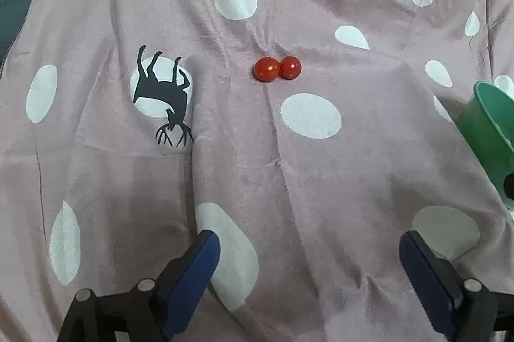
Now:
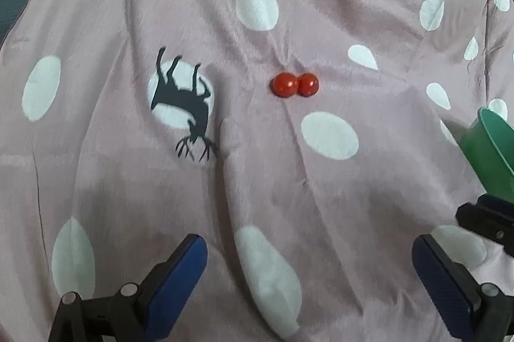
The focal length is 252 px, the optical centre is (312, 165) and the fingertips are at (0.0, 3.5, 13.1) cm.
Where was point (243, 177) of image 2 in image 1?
[207, 158]
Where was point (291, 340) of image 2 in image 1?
[242, 320]
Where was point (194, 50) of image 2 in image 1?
[175, 45]
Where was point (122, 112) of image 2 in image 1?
[108, 107]
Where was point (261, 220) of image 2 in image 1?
[227, 200]
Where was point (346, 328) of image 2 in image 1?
[300, 311]
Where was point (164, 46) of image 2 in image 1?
[144, 44]
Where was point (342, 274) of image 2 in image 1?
[302, 253]
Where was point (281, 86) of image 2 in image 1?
[261, 71]
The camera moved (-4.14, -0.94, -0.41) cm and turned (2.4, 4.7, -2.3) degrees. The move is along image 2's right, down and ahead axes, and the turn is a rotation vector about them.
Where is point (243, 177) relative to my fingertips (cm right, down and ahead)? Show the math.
In image 1: (207, 158)
Lens distortion: small
Corrected for the turn = (207, 158) rotated by (-2.4, -4.7, 2.3) degrees = (182, 164)
Disparity in x = 182 − 243 = -61 px
Pixels from centre = 182 − 312 = -130 px
Depth = (focal length × move right − pixels from centre × move ahead) / disparity = (252 × (-4.14) − (-130) × (-0.41)) / (-61) = (-1043.28 − 53.3) / (-61) = -1096.58 / (-61) = 18.0 cm
Right of the camera = (x − centre x) × depth / focal length = (243 − 312) × 18.0 / 252 = -4.9 cm
Down from the camera = (y − centre y) × depth / focal length = (177 − 165) × 18.0 / 252 = 0.9 cm
From the fingertips = (right, down, depth) − fingertips = (-4.9, 0.9, 18.0) − (0.0, 3.5, 13.1) = (-4.9, -2.6, 4.9) cm
Between the fingers? no
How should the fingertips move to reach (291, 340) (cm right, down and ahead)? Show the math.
In image 1: (242, 320)
Lens distortion: too large to triangulate
Estimated depth ≈ 11.6 cm
Right of the camera ≈ -1.2 cm
Down from the camera ≈ 9.8 cm
From the fingertips = (right, down, depth) − fingertips = (-1.2, 9.8, 11.6) − (0.0, 3.5, 13.1) = (-1.2, 6.3, -1.5) cm
Between the fingers? no
